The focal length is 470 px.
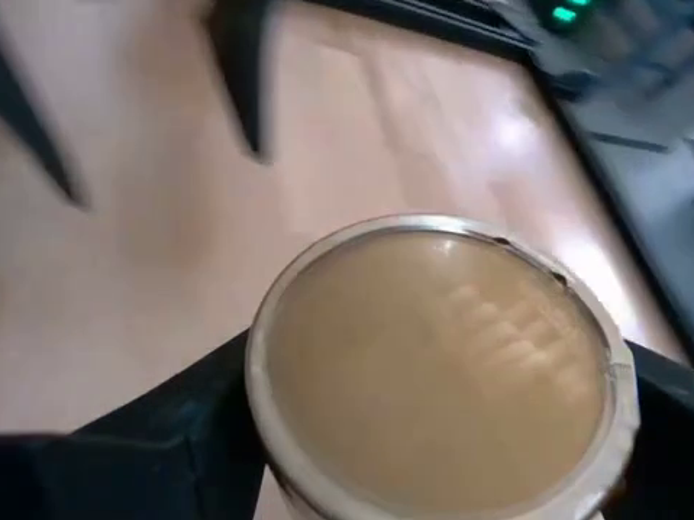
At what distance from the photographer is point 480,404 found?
6.8 cm

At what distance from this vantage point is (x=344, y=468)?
63mm

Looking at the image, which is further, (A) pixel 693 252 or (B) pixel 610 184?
(A) pixel 693 252

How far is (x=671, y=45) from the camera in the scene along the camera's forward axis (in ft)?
10.039

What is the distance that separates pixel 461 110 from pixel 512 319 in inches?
15.76

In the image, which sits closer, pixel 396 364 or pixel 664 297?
pixel 396 364

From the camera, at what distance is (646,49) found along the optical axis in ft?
9.626

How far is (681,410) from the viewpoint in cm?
6.1

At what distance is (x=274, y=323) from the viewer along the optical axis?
7.8cm

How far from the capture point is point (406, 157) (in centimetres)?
37.0

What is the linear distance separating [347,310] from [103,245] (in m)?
0.198

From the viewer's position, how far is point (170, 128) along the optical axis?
288mm

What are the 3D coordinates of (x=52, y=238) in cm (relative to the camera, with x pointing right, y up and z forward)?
(-13.9, 1.0, 22.8)

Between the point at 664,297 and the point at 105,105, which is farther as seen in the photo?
the point at 664,297

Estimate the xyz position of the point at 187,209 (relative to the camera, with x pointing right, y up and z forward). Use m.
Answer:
(-0.088, 0.028, 0.266)

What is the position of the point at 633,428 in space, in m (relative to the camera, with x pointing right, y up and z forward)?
(0.041, -0.024, 0.065)

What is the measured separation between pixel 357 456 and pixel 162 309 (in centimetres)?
19.2

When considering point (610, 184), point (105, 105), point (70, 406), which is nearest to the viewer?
point (70, 406)

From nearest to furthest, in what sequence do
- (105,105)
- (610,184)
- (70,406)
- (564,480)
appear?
(564,480)
(70,406)
(105,105)
(610,184)

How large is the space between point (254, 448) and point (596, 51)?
3859mm

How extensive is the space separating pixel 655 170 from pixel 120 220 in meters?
3.198

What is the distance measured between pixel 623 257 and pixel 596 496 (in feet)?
1.440

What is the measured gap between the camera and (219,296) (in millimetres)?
248
